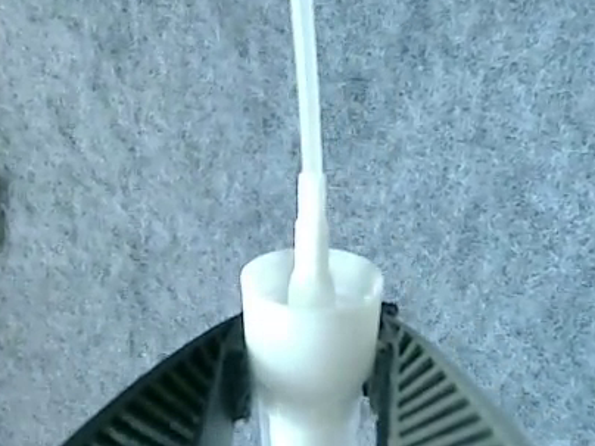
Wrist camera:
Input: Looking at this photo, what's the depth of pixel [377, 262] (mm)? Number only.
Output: 252
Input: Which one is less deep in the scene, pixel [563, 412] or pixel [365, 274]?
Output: pixel [365, 274]
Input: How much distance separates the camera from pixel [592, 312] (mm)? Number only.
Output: 231
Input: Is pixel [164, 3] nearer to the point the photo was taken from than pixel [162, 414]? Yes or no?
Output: no
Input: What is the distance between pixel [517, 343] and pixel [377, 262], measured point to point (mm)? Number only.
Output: 58
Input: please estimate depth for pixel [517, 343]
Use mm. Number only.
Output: 244
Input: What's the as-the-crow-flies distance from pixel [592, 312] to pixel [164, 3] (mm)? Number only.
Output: 187
